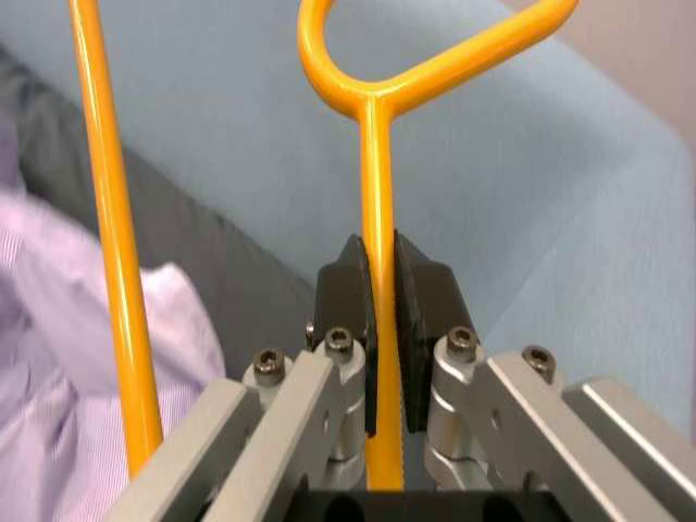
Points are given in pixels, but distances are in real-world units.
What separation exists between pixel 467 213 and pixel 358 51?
7.83 inches

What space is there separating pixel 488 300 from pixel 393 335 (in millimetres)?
377

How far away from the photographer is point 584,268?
0.332m

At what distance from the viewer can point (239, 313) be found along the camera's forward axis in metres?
0.485

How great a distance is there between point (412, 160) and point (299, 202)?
17.7 centimetres

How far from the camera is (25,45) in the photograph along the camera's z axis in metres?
0.611

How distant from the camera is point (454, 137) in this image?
0.415m

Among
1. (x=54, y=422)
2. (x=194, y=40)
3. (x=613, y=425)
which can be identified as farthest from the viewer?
(x=194, y=40)

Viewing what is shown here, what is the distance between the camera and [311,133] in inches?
19.00

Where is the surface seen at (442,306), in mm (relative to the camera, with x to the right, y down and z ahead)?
(27, 9, 98)

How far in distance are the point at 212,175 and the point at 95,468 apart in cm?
38.0

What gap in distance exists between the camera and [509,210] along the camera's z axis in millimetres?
419

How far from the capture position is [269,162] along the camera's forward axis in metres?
0.524

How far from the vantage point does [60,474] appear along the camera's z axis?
248 mm

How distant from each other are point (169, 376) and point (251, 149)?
279 millimetres

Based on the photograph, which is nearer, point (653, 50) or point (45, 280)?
point (45, 280)

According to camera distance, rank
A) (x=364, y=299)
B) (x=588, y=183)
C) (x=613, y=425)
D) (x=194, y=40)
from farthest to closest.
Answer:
(x=194, y=40), (x=588, y=183), (x=364, y=299), (x=613, y=425)

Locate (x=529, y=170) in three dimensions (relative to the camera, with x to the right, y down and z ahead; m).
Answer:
(0.207, -0.079, 0.396)

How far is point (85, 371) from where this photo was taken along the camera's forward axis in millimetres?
276

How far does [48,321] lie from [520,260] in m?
0.480

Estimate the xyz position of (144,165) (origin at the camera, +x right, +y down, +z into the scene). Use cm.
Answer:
(-33.7, -12.4, 59.0)

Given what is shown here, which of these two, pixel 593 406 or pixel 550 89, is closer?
pixel 593 406

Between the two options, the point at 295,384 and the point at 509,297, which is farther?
the point at 509,297
